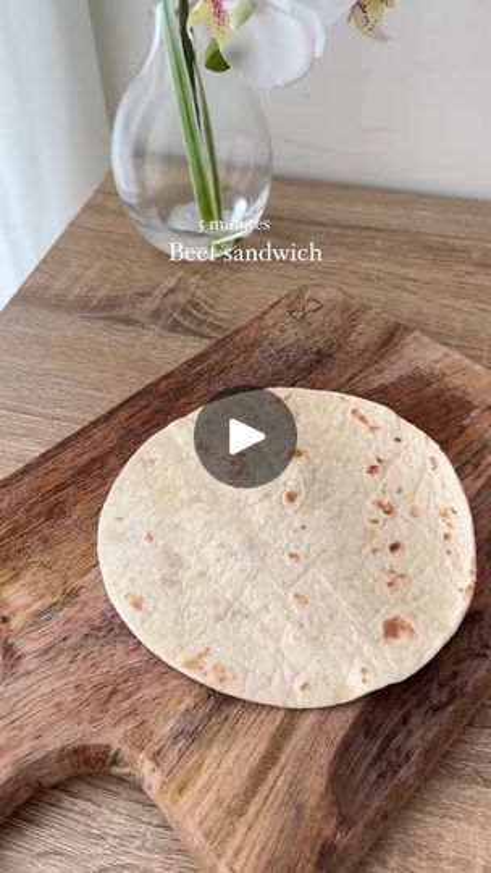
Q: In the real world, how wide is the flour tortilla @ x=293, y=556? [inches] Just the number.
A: 7.9
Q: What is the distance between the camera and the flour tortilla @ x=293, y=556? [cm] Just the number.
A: 73.6
